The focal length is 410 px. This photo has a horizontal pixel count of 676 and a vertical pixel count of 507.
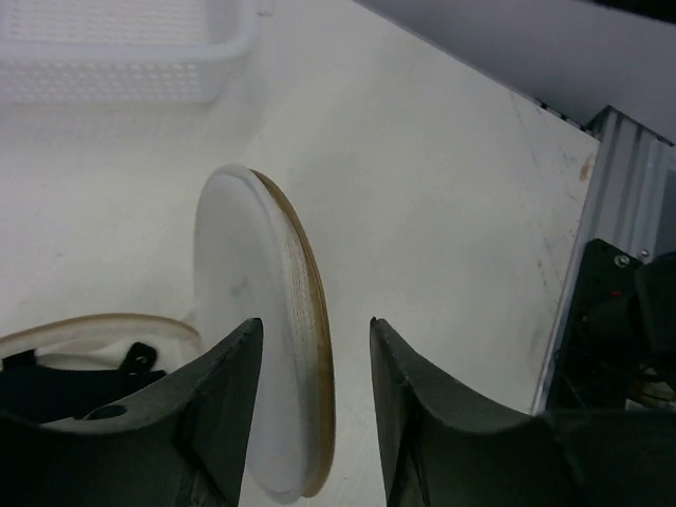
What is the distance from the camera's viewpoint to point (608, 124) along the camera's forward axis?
0.51 m

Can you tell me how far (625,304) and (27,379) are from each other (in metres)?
0.43

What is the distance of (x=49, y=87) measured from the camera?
328 mm

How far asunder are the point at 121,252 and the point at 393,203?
0.25m

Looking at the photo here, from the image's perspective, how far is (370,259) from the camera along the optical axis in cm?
38.7

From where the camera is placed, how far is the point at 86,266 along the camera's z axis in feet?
1.08

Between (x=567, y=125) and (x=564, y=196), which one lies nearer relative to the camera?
(x=564, y=196)

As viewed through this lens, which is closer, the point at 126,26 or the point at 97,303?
the point at 97,303

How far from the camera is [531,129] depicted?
0.49 meters

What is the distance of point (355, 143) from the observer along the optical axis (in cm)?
42.5

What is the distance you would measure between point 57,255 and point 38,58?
0.14 meters

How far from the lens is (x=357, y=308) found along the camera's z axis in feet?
1.21

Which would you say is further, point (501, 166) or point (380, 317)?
point (501, 166)

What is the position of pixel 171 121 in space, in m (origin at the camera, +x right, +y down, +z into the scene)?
(-0.164, -0.128, 0.388)

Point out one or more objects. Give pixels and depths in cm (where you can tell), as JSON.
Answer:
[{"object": "aluminium rail", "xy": [623, 211], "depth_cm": 47.1}, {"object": "lid", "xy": [280, 364]}]

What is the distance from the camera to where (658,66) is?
18.28 inches

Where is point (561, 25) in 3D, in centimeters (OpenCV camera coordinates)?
(25.1, -26.7, 47.1)

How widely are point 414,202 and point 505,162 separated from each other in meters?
0.13
